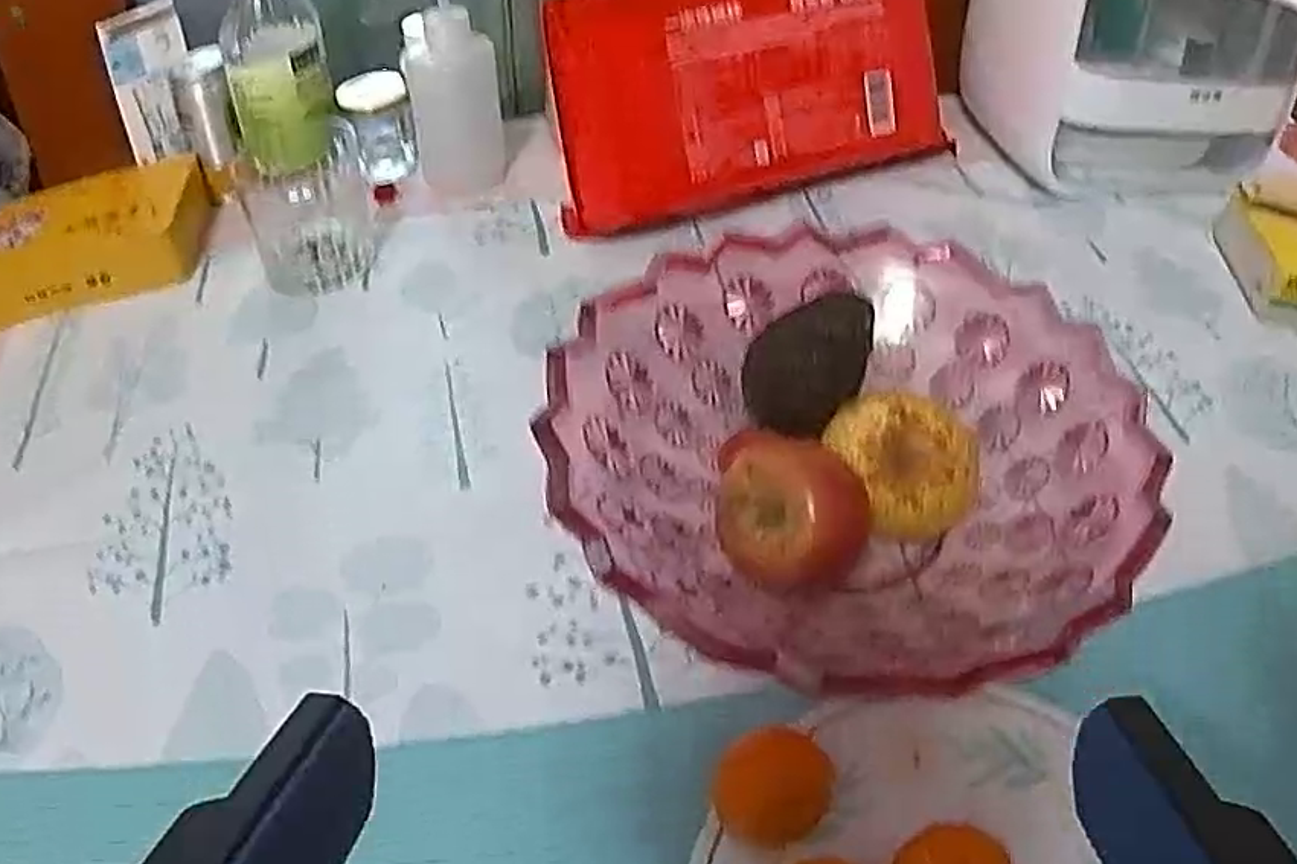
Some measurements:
**Question:** If someone wrongly assumed the red apple and the red package were equally far from the camera, would they underestimate or overestimate how big the red package is compared with the red apple?
**Answer:** underestimate

**Question:** Were the two exactly the same model, which would appear bigger in this gripper's view, the red apple or the red package?
**Answer:** the red apple

**Question:** Which half of the photo should I crop off to remove the yellow fruit @ (903, 465), right or left?
**Answer:** right

